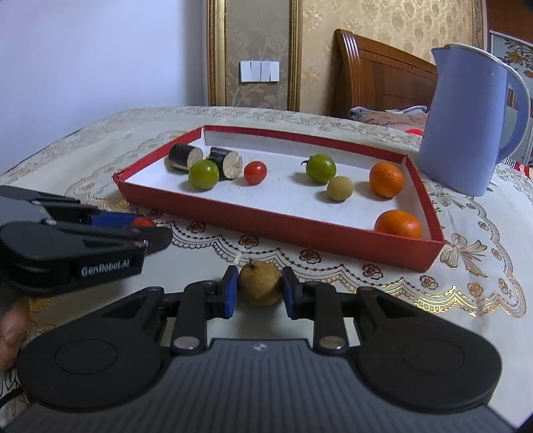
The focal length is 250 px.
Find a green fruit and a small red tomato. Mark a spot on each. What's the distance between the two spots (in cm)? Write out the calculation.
Green fruit: pixel (202, 173), depth: about 26.3 cm
Small red tomato: pixel (256, 170), depth: about 27.9 cm
Difference in the image plane: about 5.8 cm
Depth difference = 27.9 - 26.3 = 1.6 cm
Total distance = sqrt(difference in the image plane^2 + depth difference^2) = sqrt(5.8^2 + 1.6^2) = 6.0 cm
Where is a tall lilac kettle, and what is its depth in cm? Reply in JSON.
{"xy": [459, 154], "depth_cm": 27.9}
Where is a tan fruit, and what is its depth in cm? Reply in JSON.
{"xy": [260, 278], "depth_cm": 13.1}
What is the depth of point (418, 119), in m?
1.09
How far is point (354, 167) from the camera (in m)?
0.33
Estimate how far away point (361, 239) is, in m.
0.18
